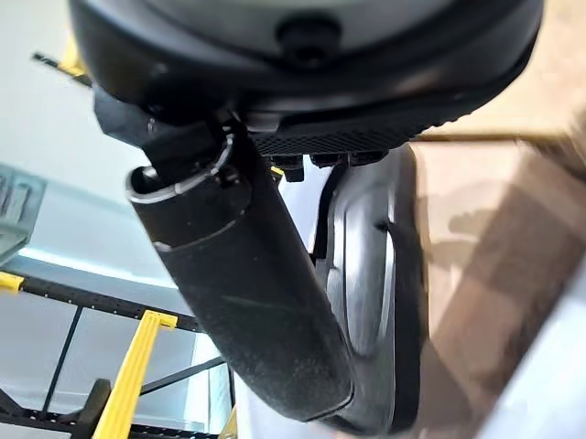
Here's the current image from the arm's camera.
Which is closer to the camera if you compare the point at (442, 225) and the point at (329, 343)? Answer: The point at (329, 343) is nearer.
